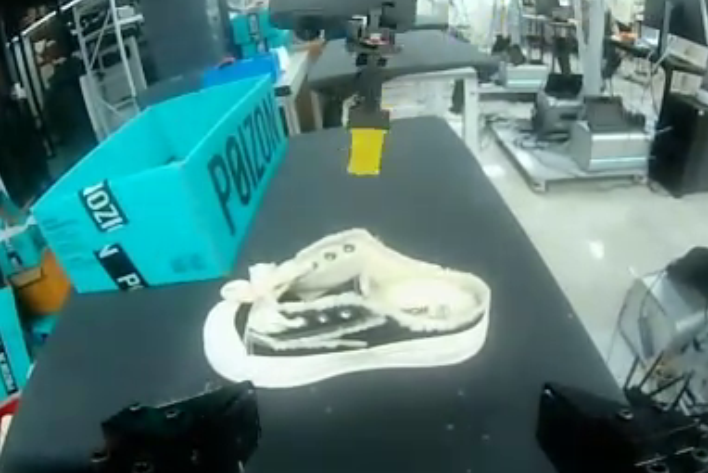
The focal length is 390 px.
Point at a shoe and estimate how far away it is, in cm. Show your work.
Position in the image: (388, 319)
Endpoints: (334, 234), (353, 370)
Size in pixels = sqrt((353 - 334)^2 + (370 - 234)^2) = 137 px
Actual size ≈ 11.1 cm
Distance = focal length * actual size / size in pixels = 390 * 11.1 / 137 = 31.6 cm
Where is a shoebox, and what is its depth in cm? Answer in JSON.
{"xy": [156, 208], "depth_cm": 37.7}
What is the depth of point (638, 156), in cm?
176.5
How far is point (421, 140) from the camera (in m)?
0.787
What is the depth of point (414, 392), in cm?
32.5
